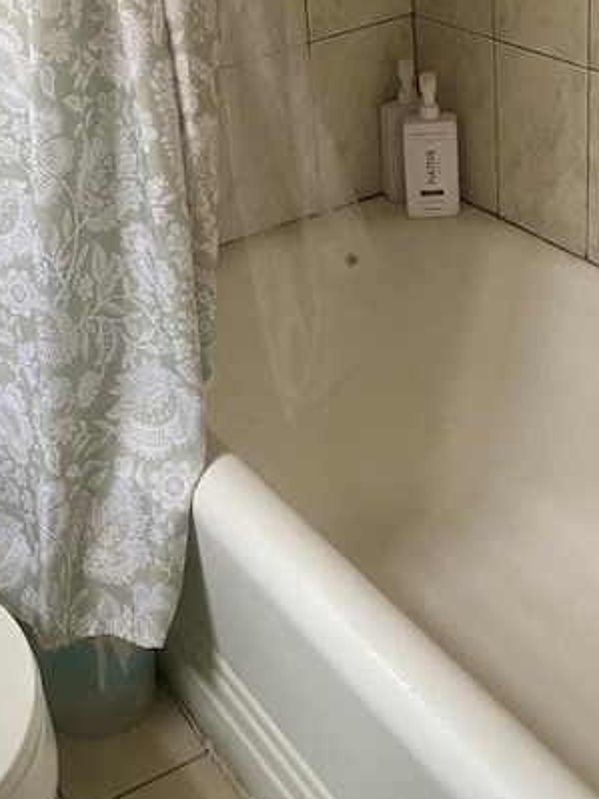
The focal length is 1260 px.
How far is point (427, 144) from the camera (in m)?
2.053
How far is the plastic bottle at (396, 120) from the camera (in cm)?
211.1
